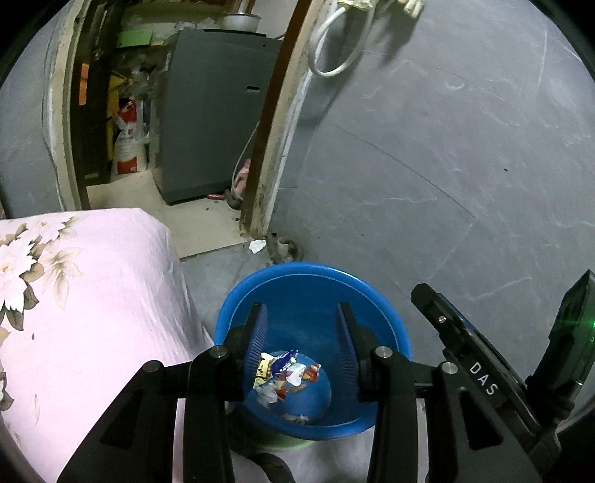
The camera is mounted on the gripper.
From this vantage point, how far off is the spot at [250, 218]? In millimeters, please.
About 956 mm
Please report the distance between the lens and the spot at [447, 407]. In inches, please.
About 1.9 in
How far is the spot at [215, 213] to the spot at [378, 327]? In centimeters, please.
About 94.8 cm
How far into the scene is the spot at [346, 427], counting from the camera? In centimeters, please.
About 18.7 cm
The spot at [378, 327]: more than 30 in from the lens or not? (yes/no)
No
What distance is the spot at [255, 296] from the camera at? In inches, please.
About 13.2 in
